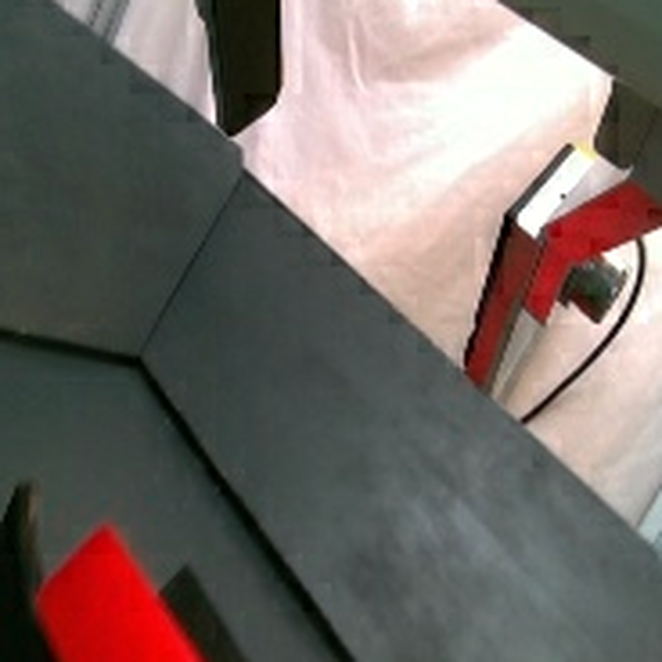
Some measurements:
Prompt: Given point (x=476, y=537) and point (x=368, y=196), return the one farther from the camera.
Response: Point (x=368, y=196)

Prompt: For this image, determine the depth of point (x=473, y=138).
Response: 0.627 m

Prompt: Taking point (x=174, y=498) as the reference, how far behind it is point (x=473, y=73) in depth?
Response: 0.279 m

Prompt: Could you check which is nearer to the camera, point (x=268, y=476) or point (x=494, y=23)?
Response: Point (x=268, y=476)

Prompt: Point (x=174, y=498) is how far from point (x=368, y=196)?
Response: 0.373 m

